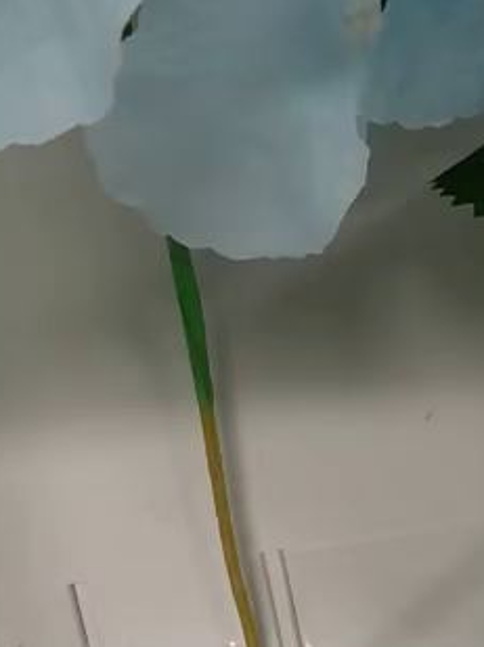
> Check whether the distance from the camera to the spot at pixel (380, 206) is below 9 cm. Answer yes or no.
no
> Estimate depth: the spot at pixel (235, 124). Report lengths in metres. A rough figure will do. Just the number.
0.10
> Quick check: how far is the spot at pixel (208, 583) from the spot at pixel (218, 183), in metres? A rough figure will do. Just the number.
0.12
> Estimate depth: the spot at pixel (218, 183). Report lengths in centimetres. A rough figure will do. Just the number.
11
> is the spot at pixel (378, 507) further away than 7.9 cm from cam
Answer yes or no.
yes
